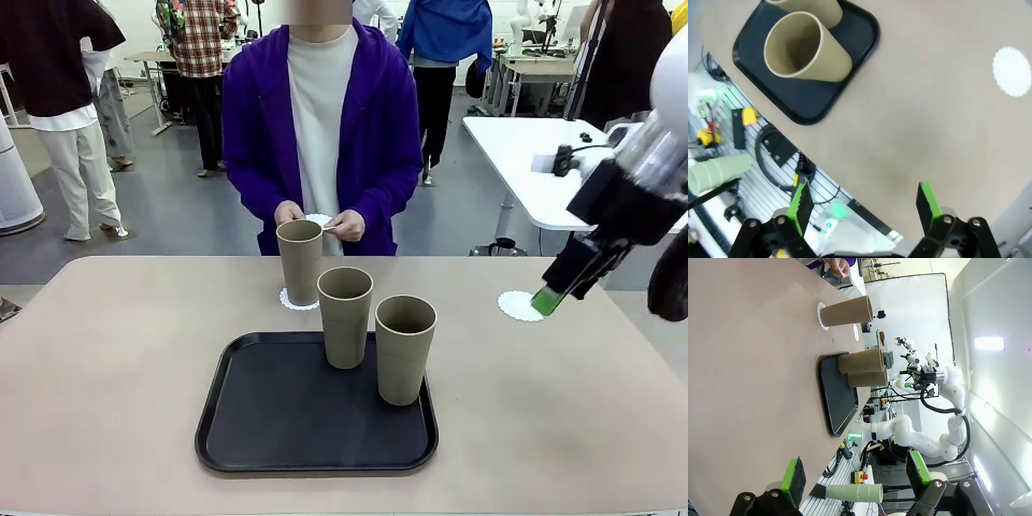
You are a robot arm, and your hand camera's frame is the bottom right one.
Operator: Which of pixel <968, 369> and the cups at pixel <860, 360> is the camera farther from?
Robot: The more distant is pixel <968, 369>.
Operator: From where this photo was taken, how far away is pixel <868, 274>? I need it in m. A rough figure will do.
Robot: I'd say 3.5 metres.
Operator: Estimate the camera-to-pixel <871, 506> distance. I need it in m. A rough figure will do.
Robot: About 1.3 metres.
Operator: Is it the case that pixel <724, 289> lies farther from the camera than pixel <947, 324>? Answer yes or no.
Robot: no
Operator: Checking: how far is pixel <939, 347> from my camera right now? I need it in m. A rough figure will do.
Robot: Depth: 3.5 metres.
